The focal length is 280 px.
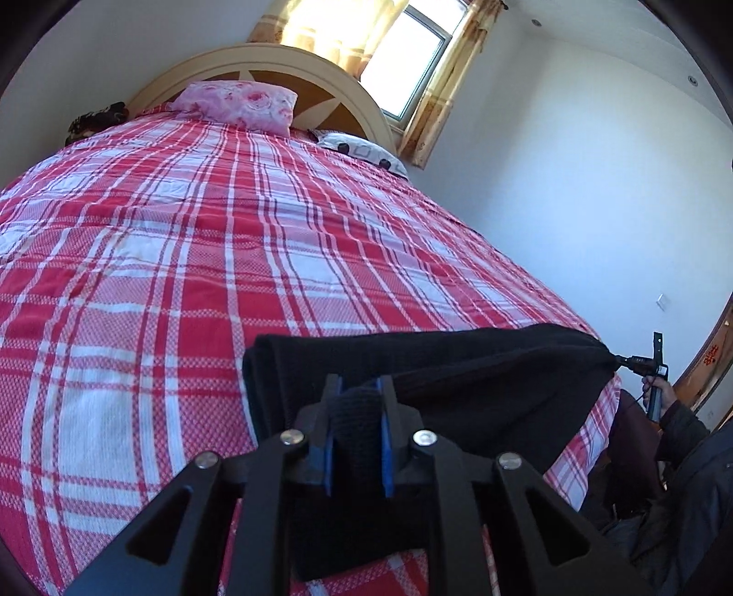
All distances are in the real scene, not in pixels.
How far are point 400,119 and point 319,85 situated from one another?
0.731m

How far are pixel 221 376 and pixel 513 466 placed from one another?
0.451 feet

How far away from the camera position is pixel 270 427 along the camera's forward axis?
0.119 m

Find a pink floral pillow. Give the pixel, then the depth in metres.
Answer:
(238,103), 0.840 metres

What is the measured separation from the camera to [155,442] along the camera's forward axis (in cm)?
9.0

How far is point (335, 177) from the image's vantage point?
0.724 meters

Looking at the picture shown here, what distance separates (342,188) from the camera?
0.622 m

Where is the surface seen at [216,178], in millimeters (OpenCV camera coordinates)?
(-213, -203, 347)

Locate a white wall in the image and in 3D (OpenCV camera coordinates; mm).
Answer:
(572, 183), at (1512, -919, 1394)

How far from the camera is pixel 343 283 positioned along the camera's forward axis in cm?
27.1

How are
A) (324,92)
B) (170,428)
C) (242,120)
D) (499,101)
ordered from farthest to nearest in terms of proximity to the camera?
(499,101) > (324,92) > (242,120) > (170,428)

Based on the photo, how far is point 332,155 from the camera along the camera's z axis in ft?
3.453

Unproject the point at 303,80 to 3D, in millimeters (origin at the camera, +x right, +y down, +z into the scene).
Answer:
(-326, -1377, 1211)

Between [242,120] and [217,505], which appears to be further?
[242,120]

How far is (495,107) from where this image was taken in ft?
5.778

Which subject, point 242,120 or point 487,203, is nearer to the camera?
point 242,120

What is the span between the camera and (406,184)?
56.36 inches

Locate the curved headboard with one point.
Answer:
(275, 64)

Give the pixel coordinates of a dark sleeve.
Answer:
[682,431]

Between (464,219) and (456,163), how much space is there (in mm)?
532

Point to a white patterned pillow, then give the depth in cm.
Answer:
(362, 151), 137.1 cm

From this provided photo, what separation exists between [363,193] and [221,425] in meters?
0.683

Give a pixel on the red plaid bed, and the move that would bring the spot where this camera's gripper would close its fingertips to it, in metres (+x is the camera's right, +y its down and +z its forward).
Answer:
(183, 275), offset (-0.129, -0.063, 0.047)
